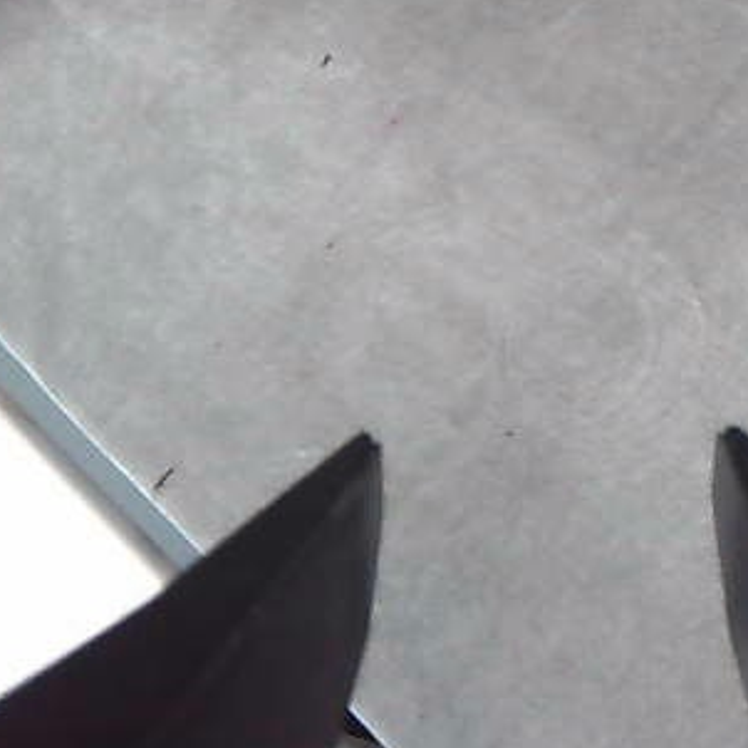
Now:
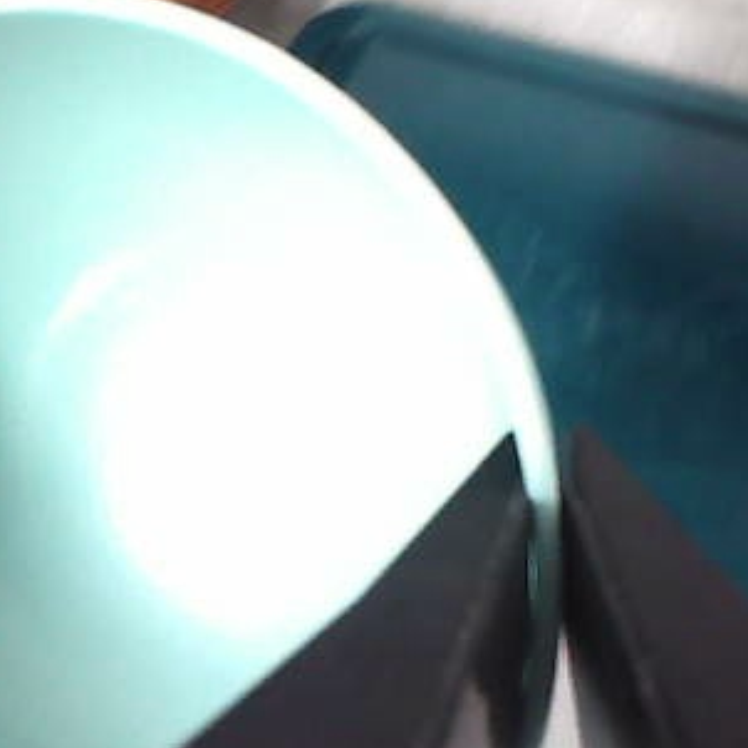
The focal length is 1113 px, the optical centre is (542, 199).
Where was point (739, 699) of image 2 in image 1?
on the gripper
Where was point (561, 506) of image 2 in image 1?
on the gripper
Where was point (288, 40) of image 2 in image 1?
out of view
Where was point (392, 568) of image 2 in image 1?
on the gripper
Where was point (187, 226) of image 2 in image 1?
out of view
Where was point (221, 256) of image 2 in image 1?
out of view
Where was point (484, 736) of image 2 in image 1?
on the gripper
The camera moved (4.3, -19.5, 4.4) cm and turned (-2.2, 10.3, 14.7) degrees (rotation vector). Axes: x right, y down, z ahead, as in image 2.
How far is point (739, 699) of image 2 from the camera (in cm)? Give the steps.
Same point in image 1: it moves with the camera, so can't triangulate
Estimated depth ≈ 7.2 cm
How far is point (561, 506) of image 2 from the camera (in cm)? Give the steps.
Same point in image 1: it moves with the camera, so can't triangulate
Estimated depth ≈ 10.6 cm
